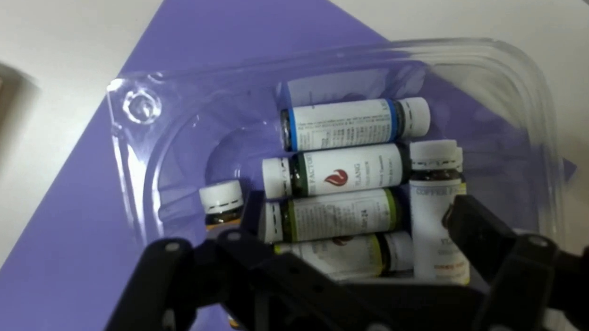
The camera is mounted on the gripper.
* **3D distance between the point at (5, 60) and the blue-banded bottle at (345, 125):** 19.1 centimetres
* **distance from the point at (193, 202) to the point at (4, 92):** 12.0 centimetres
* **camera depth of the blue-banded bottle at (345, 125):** 18.2 centimetres
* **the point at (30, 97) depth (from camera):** 19.4 centimetres
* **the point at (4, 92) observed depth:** 19.3 centimetres
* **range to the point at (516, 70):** 21.2 centimetres
